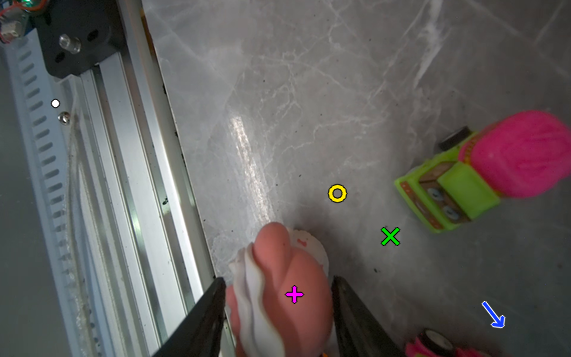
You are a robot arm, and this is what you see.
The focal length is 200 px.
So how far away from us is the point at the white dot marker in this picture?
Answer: Roughly 15.9cm
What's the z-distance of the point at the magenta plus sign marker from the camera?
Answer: Roughly 7.7cm
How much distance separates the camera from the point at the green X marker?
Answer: Roughly 11.3cm
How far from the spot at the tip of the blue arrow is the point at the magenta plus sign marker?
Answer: Roughly 11.1cm
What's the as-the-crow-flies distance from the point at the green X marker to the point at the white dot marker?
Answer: Roughly 26.8cm
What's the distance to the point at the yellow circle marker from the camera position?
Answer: Roughly 11.8cm
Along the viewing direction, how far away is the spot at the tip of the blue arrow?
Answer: Roughly 10.5cm
